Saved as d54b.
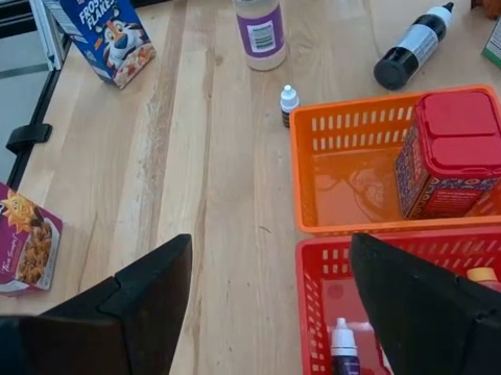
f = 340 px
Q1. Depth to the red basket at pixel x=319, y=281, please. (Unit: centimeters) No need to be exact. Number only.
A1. 26

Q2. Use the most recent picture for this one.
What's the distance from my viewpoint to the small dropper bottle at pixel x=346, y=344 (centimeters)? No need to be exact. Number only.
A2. 23

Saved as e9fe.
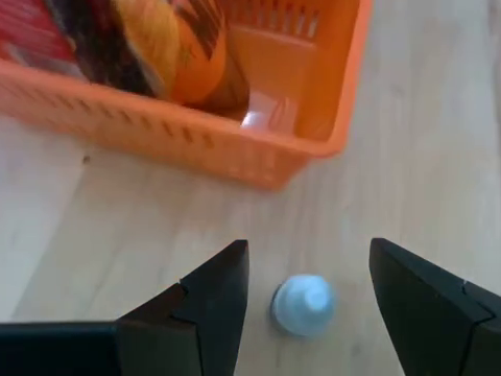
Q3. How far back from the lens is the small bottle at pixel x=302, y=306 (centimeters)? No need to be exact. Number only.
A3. 11

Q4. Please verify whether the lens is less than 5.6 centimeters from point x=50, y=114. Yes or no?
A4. No

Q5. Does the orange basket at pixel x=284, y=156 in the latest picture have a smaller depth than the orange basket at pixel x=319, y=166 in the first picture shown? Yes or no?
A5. Yes

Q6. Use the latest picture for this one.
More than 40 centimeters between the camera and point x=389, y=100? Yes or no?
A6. No

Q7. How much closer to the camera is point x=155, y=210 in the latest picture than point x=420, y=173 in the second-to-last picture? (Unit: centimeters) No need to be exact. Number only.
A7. 9

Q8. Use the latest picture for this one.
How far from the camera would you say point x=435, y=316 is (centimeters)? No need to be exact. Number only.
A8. 7

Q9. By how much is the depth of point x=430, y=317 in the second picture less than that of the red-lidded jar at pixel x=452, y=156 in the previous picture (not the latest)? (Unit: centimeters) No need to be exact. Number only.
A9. 14

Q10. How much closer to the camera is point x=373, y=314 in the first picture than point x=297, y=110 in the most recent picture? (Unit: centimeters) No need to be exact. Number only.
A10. 7

